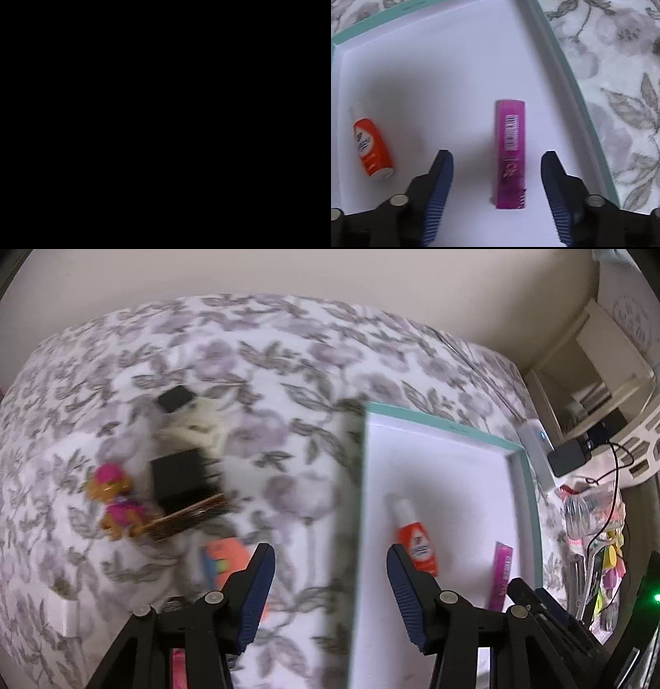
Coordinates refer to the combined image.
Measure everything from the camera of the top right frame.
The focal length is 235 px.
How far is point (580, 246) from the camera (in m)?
0.062
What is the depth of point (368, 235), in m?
0.061
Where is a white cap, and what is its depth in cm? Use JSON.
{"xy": [359, 111], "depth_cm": 19.1}
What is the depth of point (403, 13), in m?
0.228
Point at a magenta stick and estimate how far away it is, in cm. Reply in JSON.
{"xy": [511, 154], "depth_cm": 16.0}
